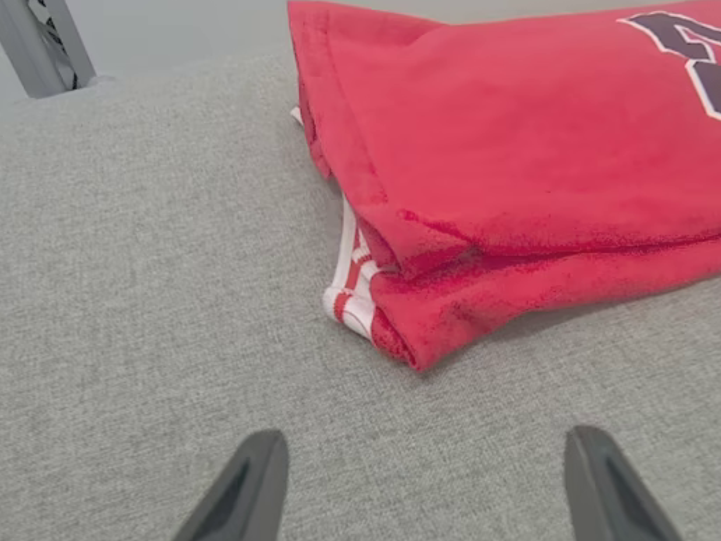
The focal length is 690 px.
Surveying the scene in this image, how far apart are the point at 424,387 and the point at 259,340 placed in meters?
0.05

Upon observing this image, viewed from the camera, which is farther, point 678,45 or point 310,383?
point 678,45

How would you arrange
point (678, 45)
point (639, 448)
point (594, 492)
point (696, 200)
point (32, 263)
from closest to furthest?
point (594, 492) → point (639, 448) → point (696, 200) → point (32, 263) → point (678, 45)

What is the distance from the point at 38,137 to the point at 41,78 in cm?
43.4

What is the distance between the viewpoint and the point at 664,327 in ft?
0.65

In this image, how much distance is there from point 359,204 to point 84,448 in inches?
3.91

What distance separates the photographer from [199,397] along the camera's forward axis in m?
0.19

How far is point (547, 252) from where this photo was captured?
206 millimetres

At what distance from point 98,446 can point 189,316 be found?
5.1 cm

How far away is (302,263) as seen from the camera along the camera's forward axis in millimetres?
235

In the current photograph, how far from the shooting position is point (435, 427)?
0.18 metres

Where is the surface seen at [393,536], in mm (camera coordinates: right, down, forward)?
(7, 62, 155)

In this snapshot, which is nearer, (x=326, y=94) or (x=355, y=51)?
(x=326, y=94)

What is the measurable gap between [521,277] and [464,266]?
0.02 metres

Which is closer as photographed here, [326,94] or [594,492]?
[594,492]

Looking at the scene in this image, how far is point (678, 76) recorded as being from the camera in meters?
0.25

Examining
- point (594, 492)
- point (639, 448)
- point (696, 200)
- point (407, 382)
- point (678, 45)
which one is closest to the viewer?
point (594, 492)

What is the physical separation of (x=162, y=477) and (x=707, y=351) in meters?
0.15

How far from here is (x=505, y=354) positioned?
0.640 ft

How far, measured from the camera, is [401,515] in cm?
15.9

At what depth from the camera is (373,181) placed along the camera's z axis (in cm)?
21.5

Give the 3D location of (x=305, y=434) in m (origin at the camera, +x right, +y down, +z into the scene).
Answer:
(-0.015, 0.043, 0.180)

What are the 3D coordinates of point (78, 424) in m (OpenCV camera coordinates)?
(-0.076, 0.042, 0.190)
